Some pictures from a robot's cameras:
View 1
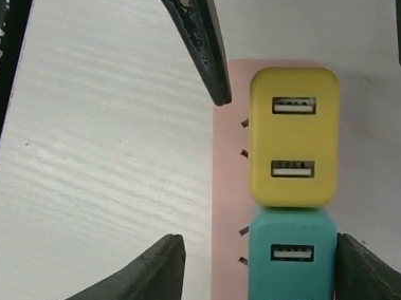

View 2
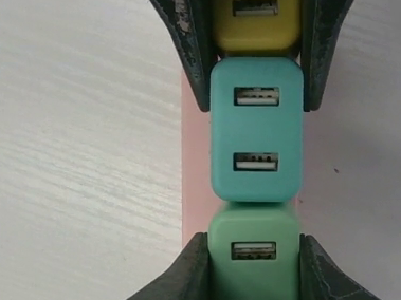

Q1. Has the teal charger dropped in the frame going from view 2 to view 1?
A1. Yes.

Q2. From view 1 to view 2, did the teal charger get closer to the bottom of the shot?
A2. No.

